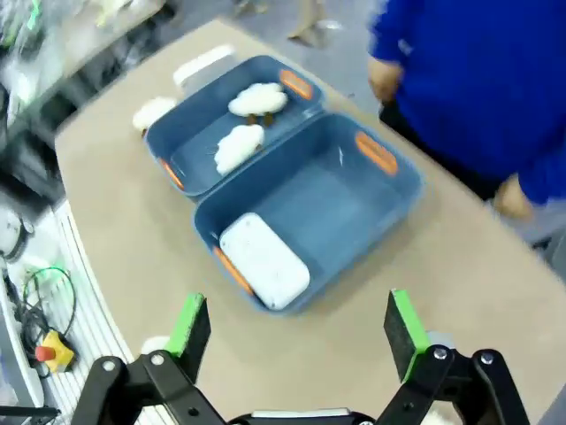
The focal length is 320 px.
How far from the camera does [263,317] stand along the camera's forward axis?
0.443 m

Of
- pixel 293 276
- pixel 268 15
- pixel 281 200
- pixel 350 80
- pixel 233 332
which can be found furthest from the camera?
pixel 268 15

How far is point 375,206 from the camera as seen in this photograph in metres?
0.477

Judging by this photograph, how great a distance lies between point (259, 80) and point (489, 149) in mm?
452

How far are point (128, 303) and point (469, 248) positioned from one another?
0.554 meters

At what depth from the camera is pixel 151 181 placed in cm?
58.7

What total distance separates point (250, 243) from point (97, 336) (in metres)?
0.509

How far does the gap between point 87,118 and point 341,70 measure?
4.789 ft

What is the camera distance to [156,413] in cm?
53.0

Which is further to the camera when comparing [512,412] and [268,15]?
[268,15]

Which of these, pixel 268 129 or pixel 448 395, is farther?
pixel 268 129

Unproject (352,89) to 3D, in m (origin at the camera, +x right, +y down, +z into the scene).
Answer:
(0.382, -0.713, 1.654)

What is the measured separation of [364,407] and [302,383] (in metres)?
0.090

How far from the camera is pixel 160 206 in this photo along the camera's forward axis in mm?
557

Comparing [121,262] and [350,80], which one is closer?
[121,262]

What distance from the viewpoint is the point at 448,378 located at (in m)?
0.083

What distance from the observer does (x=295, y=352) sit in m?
0.413

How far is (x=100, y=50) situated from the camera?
1.220 metres

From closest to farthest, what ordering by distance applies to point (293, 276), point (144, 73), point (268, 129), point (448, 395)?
point (448, 395) < point (293, 276) < point (268, 129) < point (144, 73)

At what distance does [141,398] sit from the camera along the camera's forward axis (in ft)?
0.289

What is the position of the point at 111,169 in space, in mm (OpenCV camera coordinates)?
(-375, -107, 625)

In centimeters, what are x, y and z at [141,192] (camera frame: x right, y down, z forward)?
(-27.5, -5.0, 58.0)
